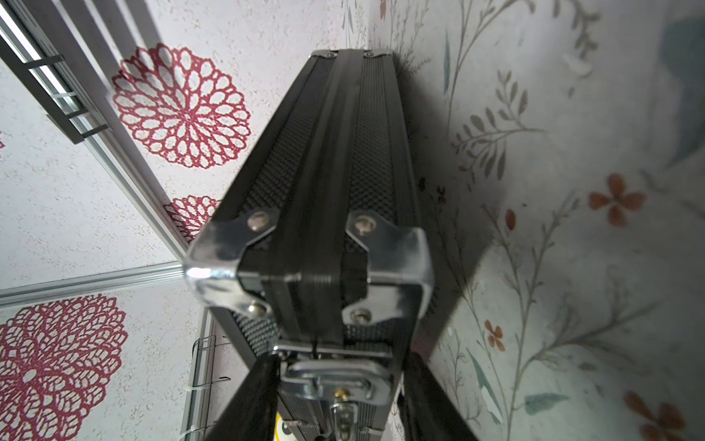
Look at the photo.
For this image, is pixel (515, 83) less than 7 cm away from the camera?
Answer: nope
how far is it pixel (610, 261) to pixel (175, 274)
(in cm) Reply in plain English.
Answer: It's about 82.4 cm.
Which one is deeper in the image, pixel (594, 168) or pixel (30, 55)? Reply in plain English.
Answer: Farther: pixel (30, 55)
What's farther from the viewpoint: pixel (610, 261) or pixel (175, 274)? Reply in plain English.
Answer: Probably pixel (175, 274).
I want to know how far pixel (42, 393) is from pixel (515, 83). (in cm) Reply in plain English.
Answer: Estimated: 91.0 cm.
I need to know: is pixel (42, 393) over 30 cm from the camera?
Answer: yep
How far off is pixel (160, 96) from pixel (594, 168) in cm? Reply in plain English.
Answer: Roughly 54.0 cm in a straight line.
